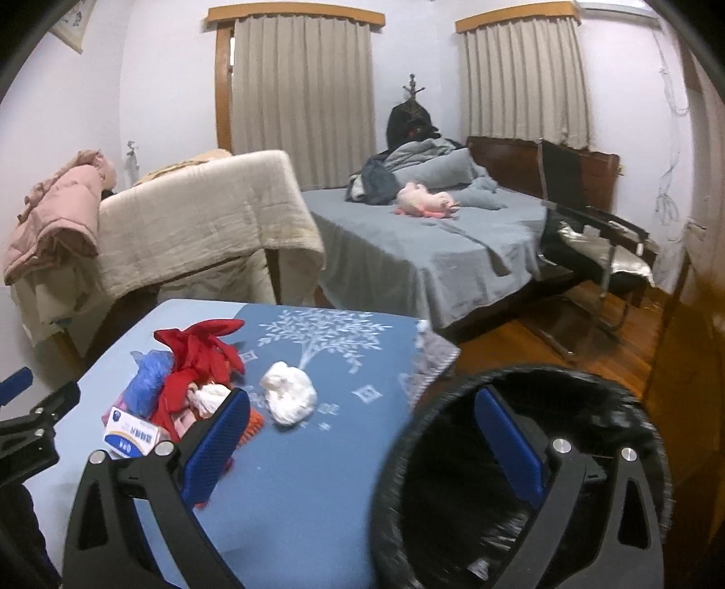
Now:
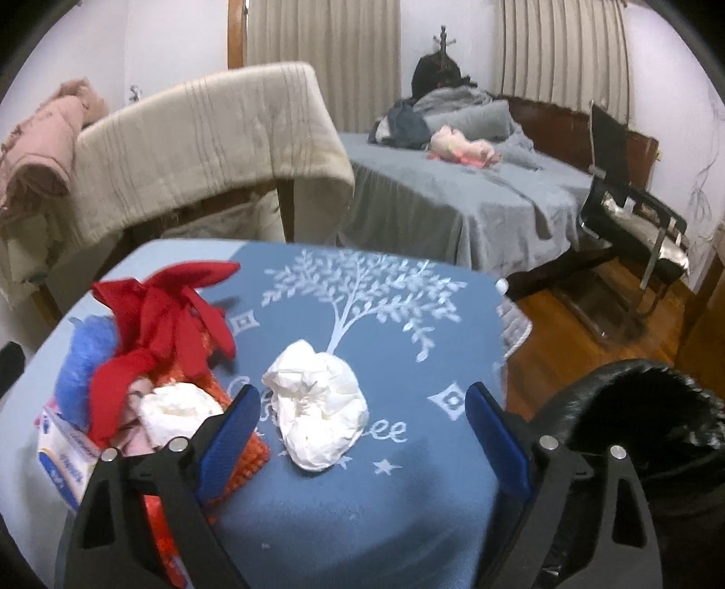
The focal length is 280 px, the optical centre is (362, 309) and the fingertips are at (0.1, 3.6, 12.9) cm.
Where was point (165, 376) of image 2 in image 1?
[204, 383]
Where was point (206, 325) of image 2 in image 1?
[227, 356]
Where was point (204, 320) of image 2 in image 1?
[226, 353]
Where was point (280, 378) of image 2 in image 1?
[269, 379]
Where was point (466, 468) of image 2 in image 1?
[371, 428]
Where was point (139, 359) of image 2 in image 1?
[190, 373]
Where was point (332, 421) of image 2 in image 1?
[297, 400]
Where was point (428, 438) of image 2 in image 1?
[350, 412]
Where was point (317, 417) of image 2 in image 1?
[288, 399]
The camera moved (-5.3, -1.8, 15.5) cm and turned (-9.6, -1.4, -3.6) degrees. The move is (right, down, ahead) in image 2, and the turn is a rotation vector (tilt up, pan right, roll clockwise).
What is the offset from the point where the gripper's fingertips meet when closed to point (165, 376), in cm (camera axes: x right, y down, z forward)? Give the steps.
Match in image 1: (204, 383)
Lens distortion: significant, but it mostly cancels in the depth
Corrected for the turn = (204, 383) rotated by (9.6, 1.4, 3.6) degrees = (214, 325)
Disparity in y = 325 − 376 = -51 px
Pixels from centre = 325 − 309 = 16 px
Depth = (focal length × move down − pixels from centre × move ahead) ÷ disparity = (280 × (-1.8) − 16 × 15.5) ÷ (-51) = (-504 − 248) ÷ (-51) = -752 ÷ (-51) = 14.7 cm
Right of the camera ≈ -13.1 cm
Down from the camera ≈ 4.4 cm
Offset = (right, down, depth) − fingertips = (-13.1, 4.4, 14.7) − (0.1, 3.6, 12.9) = (-13.2, 0.8, 1.8) cm
Is that point where the fingertips would close? no
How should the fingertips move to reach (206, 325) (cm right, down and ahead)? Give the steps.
Match in image 1: (227, 356)
Lens distortion: too large to triangulate
Depth ≈ 18.4 cm
Right of the camera ≈ -11.6 cm
Down from the camera ≈ 1.2 cm
Offset = (right, down, depth) − fingertips = (-11.6, 1.2, 18.4) − (0.1, 3.6, 12.9) = (-11.7, -2.4, 5.5) cm
Is that point where the fingertips would close? no
